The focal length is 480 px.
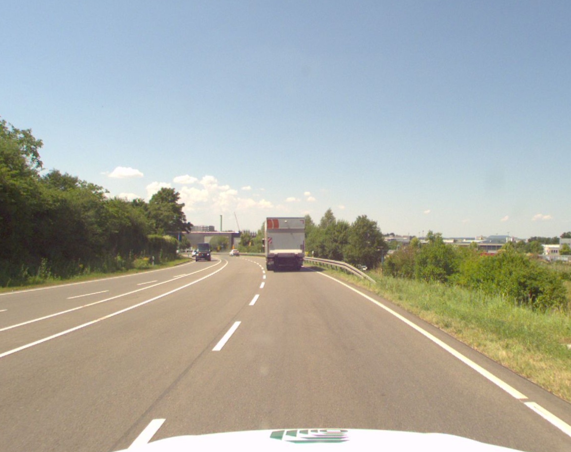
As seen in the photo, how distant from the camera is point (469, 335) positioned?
7970 mm

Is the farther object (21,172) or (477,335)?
(21,172)

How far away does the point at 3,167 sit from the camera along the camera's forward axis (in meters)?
28.3

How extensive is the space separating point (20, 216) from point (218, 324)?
22470 mm

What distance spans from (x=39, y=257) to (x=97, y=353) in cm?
2824

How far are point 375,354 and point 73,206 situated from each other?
99.9ft

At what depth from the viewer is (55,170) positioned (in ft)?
129

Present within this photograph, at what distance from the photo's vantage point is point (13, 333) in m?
9.38

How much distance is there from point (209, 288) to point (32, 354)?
11921 mm

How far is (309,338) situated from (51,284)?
1912 centimetres

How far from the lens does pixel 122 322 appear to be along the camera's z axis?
10.4 m

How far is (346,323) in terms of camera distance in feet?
32.1

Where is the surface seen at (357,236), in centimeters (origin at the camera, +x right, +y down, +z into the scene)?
(1032, 156, 6790)

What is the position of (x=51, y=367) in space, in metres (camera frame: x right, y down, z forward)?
(-3.10, 1.87, 6.41)

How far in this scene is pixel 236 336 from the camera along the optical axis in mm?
8601

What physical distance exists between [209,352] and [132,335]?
2.17 meters

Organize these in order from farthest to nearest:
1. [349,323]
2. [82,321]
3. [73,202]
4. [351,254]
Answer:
[351,254] → [73,202] → [82,321] → [349,323]

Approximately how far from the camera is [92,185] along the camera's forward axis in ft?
132

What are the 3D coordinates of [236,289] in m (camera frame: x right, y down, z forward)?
(-1.90, 2.50, 18.81)

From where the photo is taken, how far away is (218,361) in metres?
6.54

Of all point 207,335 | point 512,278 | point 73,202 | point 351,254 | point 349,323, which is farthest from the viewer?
point 351,254

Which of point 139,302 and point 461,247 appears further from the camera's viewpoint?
point 461,247

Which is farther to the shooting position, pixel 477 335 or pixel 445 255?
pixel 445 255
